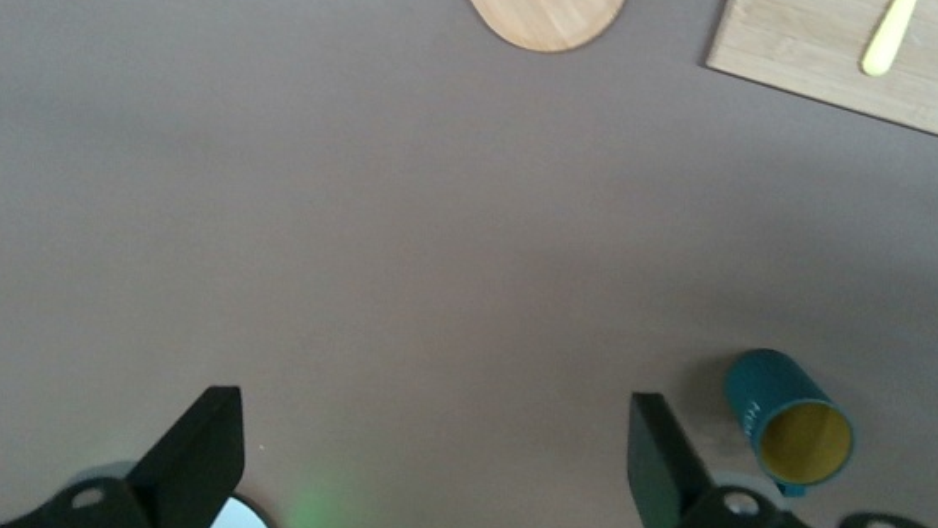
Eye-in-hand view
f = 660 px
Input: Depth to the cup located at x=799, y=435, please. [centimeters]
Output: Depth: 59.0 centimeters.
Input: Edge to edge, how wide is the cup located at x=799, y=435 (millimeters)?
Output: My estimate is 74 millimeters.
